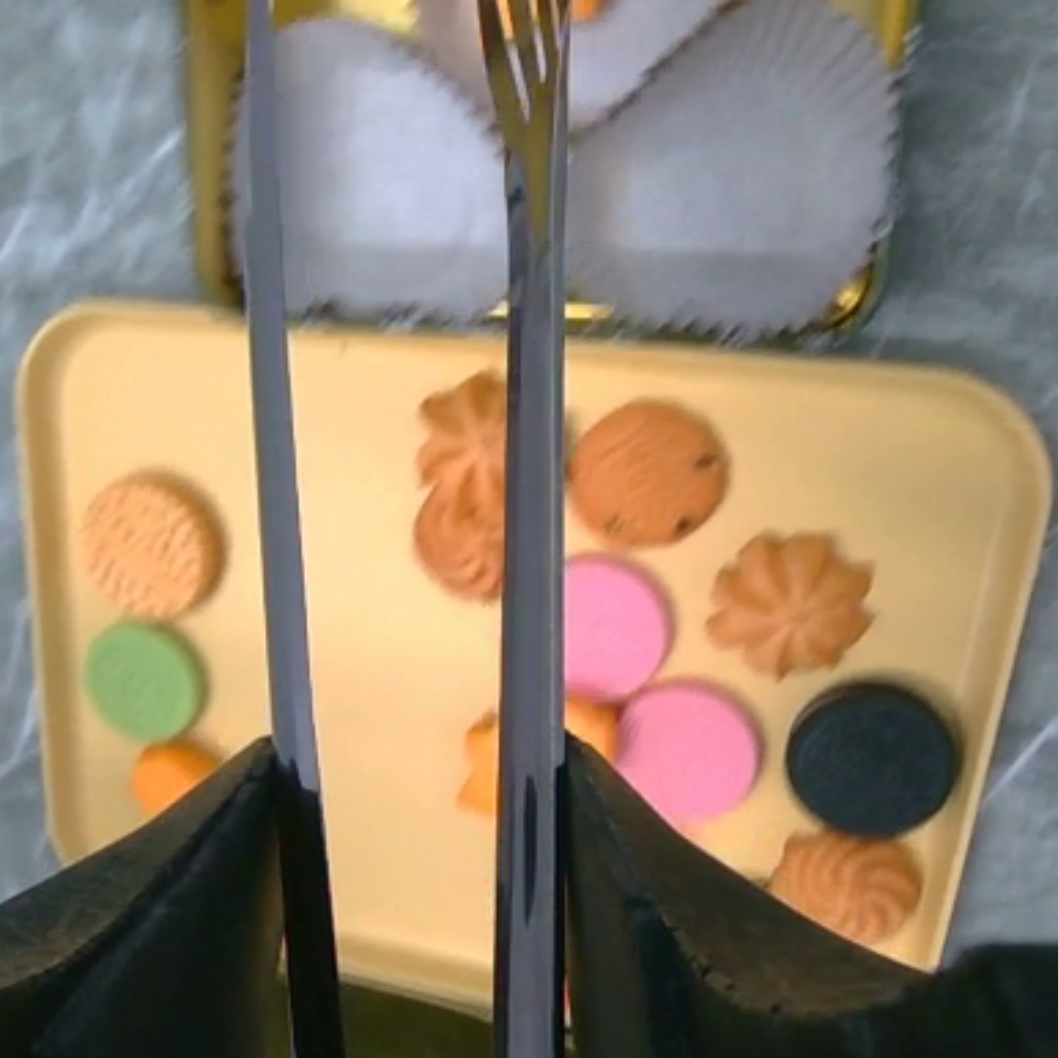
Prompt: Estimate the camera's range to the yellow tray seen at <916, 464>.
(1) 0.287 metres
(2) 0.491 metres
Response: 1

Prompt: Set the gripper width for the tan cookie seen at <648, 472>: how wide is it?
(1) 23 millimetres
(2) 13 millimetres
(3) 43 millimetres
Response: 3

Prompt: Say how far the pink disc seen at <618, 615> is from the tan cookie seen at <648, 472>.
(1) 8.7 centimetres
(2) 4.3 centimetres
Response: 2

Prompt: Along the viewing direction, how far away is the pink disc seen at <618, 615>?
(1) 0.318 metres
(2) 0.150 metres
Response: 1

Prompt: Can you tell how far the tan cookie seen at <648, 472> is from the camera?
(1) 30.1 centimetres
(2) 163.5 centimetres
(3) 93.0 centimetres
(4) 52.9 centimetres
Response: 1

